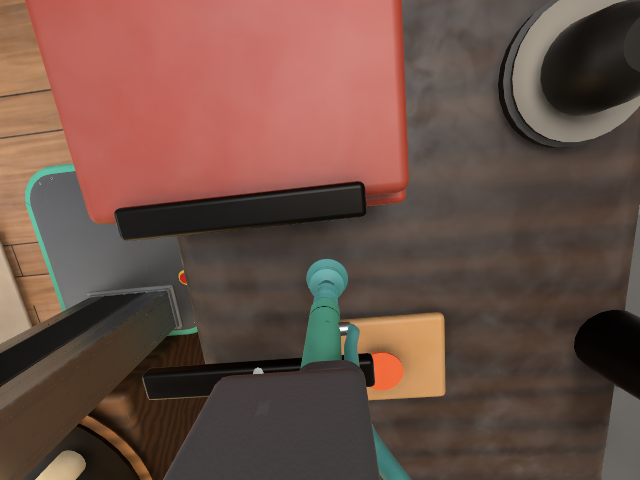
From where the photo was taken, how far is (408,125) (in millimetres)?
264

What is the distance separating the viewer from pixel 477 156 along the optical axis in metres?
0.267

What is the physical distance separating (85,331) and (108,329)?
5.3 cm

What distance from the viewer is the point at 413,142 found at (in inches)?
10.52

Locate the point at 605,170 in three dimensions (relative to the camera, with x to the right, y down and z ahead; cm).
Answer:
(26.0, -6.3, 26.5)

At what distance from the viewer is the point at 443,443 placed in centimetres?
34.4

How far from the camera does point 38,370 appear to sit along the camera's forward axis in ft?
1.696

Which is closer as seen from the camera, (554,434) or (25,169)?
(554,434)

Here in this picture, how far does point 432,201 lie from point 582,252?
156mm

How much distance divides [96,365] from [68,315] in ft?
0.842

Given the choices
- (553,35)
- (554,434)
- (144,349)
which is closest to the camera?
(553,35)

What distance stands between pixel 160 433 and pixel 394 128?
1041 mm

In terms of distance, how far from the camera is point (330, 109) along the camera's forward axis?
17.3cm

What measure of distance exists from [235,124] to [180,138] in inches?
1.43

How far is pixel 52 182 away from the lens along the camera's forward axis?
80.6 centimetres

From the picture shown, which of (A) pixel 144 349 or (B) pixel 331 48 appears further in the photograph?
(A) pixel 144 349

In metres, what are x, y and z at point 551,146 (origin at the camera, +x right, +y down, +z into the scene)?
(0.203, -0.082, 0.254)

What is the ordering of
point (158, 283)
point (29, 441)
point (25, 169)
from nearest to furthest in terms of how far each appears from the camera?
1. point (29, 441)
2. point (158, 283)
3. point (25, 169)

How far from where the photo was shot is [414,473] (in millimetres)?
357

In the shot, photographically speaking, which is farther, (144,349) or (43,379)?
(144,349)

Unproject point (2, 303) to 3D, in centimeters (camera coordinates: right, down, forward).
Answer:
(-129.3, 25.9, 118.1)

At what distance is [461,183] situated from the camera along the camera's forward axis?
0.274 m

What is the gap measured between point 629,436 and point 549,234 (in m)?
0.526
